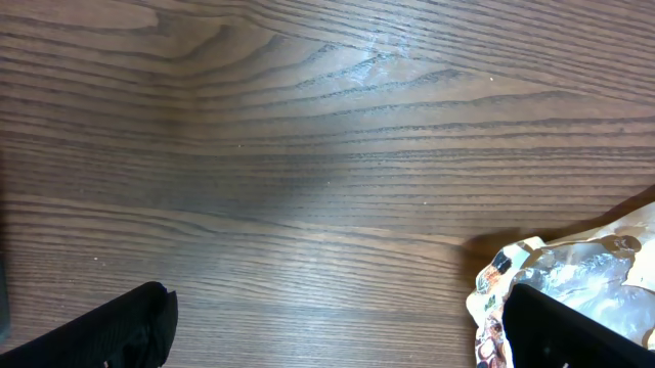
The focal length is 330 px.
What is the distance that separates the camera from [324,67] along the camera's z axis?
208 millimetres

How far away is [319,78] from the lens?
0.209 metres

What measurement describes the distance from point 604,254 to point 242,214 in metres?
0.263

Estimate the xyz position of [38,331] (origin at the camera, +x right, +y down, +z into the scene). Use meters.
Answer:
(-0.214, 0.108, 0.243)

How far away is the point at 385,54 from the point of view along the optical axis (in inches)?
8.23

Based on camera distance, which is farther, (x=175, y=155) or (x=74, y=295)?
(x=74, y=295)

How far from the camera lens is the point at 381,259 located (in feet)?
0.843

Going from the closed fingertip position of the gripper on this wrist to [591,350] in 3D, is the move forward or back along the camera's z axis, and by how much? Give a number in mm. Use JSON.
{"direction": "back", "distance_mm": 32}

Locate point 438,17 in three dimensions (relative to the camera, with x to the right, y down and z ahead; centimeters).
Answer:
(6.8, -10.4, 20.6)

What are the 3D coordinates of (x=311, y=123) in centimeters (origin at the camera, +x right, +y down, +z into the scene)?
(-1.1, -4.0, 21.7)

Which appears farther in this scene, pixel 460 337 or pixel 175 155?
pixel 460 337

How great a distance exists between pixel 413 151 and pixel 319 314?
148 millimetres

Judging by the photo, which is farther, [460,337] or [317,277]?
[460,337]

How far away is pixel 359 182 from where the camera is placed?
0.234 meters

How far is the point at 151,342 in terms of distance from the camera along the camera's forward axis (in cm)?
8.6

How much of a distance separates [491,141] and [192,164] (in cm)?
20.7

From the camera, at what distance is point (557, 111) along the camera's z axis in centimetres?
23.5

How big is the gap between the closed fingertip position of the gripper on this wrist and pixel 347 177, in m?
0.143

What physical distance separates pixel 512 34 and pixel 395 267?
182 mm

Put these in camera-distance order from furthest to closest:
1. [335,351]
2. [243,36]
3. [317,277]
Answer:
[335,351]
[317,277]
[243,36]

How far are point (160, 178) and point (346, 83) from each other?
0.447ft

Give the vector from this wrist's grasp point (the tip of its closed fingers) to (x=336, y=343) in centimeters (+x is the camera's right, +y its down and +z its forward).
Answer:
(0.7, 10.0, 18.3)

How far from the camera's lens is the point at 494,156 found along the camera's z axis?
24.0cm

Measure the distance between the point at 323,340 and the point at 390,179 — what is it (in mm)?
148

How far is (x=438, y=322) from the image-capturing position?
28.4 cm

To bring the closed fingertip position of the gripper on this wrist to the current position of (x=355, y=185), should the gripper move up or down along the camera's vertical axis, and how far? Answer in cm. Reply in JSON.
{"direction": "up", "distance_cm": 3.3}

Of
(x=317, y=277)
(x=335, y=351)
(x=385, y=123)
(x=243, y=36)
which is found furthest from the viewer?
(x=335, y=351)
